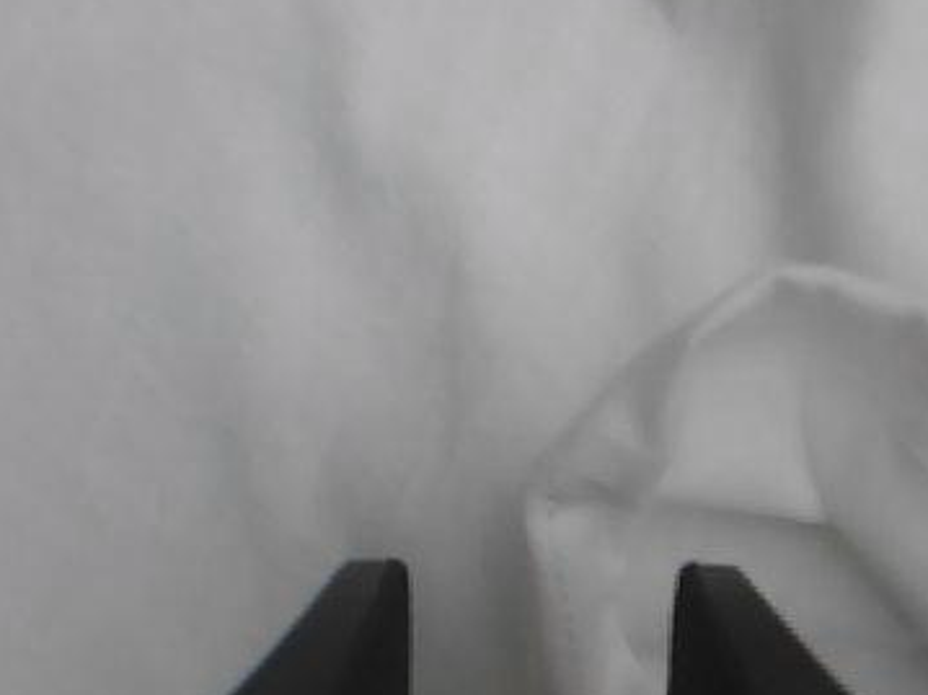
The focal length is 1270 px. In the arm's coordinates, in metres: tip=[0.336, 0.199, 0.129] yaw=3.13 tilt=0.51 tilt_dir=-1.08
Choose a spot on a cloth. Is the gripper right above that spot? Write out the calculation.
Cloth: at (213, 145)
Spot straight below the gripper: (613, 601)
Error right in the picture ≈ -0.057 m
Error up in the picture ≈ 0.059 m
Picture right, in the arm's axes = (cos(yaw), sin(yaw)) = (cos(3.13), sin(3.13)) = (-1.000, 0.012)
Picture up, in the arm's axes = (-sin(yaw), cos(yaw)) = (-0.012, -1.000)
Move = error right × picture right + error up × picture up = -0.057 × (-1.000, 0.012) + 0.059 × (-0.012, -1.000) = (0.056, -0.060) m
Target = tip + move = (0.336, 0.199) + (0.056, -0.060) = (0.392, 0.139) m
Length of the move = √(0.056² + (-0.060)²) = 0.082 m
Lined up (within 0.02 m)? 0.082 ≥ 0.02, so no
